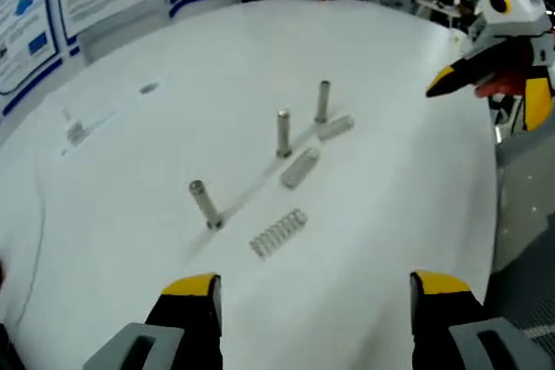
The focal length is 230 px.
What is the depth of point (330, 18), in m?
0.754
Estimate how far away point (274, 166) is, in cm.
24.7
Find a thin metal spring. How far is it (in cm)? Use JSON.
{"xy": [279, 233], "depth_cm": 19.3}
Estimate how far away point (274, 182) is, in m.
0.232
